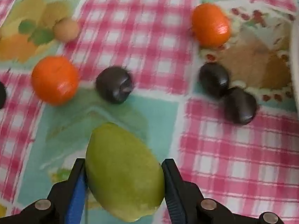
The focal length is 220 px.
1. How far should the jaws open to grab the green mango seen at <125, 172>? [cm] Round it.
It's about 4cm across.
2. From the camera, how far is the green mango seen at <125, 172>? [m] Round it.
That's 0.10m.
